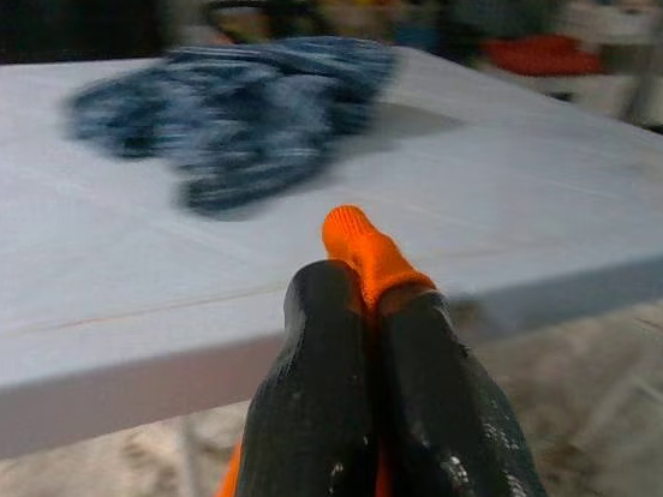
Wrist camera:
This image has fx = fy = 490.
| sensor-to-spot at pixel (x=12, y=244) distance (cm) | 33 |
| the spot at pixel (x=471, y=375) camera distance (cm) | 6 |
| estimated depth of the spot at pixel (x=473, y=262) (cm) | 33 |
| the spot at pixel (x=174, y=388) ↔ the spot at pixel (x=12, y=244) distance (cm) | 18 |
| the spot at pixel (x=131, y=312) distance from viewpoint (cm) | 27 |
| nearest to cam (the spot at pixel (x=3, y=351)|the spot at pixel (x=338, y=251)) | spot at pixel (x=338, y=251) |
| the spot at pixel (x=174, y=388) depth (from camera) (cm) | 25 |
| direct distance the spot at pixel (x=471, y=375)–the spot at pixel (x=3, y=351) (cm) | 26 |
